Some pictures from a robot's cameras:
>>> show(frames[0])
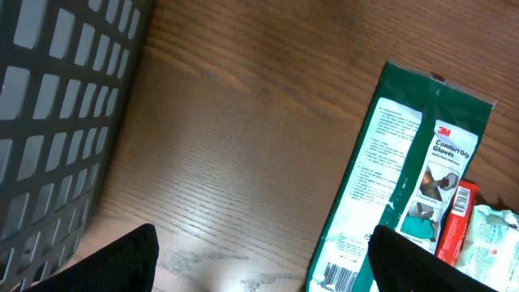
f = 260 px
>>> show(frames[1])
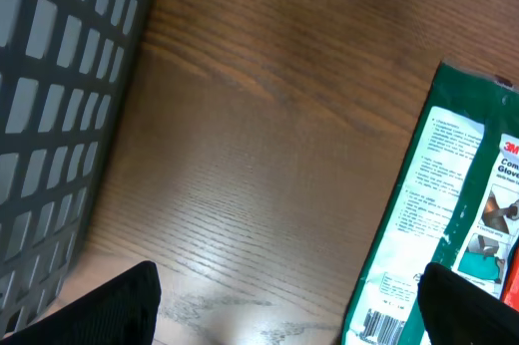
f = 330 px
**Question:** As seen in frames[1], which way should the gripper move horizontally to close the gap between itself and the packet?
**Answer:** right

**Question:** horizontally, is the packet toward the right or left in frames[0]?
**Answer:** right

